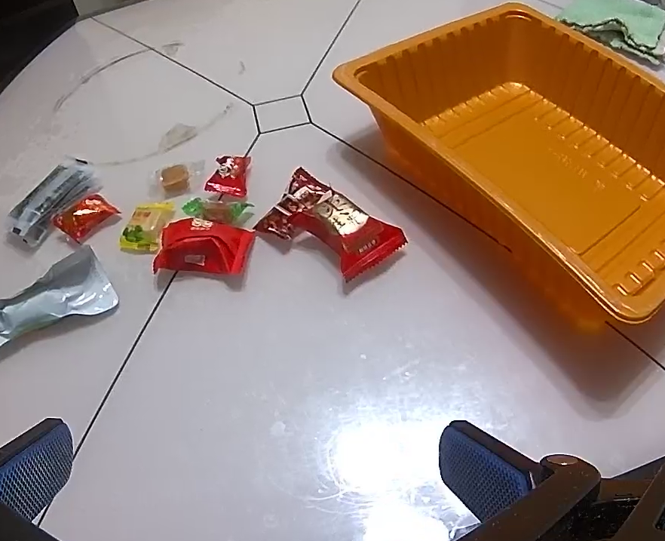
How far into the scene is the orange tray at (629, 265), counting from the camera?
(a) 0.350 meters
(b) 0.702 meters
a
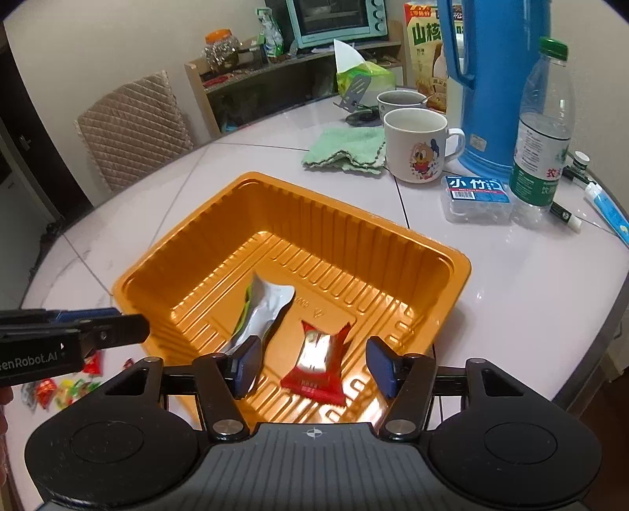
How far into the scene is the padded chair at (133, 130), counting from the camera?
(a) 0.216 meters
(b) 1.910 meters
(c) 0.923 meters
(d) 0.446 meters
c
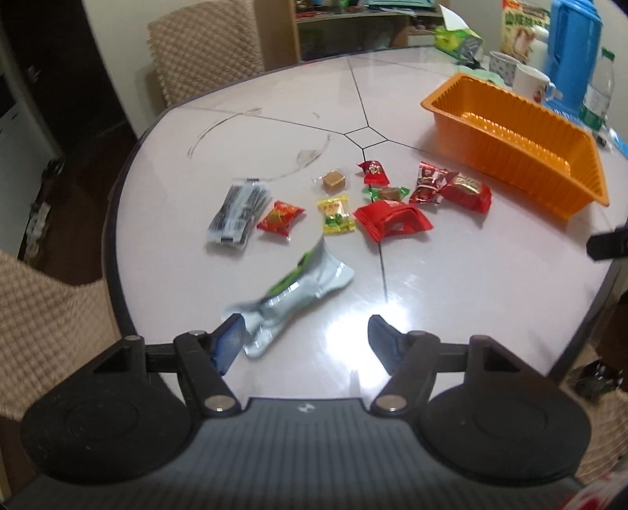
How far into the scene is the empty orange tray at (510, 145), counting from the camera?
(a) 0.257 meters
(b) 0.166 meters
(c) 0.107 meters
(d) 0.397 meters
a
